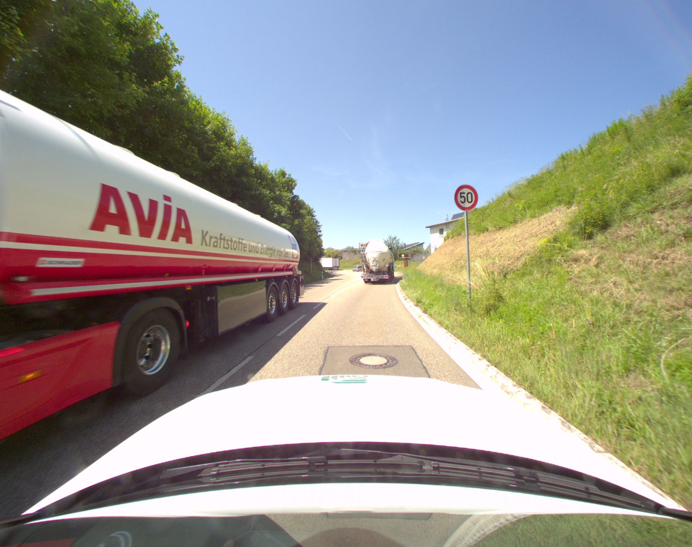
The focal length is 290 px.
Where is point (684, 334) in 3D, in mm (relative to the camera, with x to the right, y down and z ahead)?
(3214, 569, 2842)

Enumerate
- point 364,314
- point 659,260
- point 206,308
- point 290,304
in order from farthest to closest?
1. point 290,304
2. point 364,314
3. point 206,308
4. point 659,260

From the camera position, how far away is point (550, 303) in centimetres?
506

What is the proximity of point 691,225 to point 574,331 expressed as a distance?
2666mm

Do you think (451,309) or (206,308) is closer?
(206,308)

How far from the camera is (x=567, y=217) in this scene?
22.5 ft

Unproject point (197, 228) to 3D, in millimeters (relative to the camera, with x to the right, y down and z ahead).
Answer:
(-2415, -722, 4695)

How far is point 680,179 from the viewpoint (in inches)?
222

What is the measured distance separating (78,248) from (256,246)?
4527 mm

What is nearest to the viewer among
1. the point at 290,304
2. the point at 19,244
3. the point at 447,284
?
the point at 19,244

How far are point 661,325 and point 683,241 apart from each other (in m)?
2.20

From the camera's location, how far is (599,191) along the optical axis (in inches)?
315

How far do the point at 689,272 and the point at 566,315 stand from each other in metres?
1.34

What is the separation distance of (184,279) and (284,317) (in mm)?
4706

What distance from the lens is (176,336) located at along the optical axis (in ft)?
14.6

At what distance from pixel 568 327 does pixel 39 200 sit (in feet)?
19.9

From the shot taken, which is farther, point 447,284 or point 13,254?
point 447,284

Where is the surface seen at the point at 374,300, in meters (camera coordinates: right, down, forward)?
(1.25, 1.19, 13.13)

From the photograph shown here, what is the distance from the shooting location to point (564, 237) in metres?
6.63

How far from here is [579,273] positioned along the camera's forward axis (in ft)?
17.2

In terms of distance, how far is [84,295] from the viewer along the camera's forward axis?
129 inches

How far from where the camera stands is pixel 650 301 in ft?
11.6
